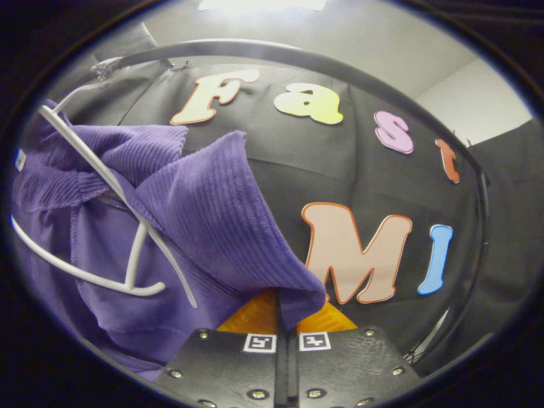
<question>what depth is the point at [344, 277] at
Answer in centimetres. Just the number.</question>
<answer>36.2</answer>
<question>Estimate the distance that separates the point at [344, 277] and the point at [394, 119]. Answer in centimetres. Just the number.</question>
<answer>75.2</answer>
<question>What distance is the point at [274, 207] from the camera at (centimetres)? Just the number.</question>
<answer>40.2</answer>
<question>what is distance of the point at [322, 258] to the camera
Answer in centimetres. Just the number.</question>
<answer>36.6</answer>
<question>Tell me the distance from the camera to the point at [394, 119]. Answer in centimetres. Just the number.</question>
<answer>57.8</answer>
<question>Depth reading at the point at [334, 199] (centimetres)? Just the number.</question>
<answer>40.9</answer>
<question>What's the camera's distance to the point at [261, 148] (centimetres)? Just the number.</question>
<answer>44.7</answer>
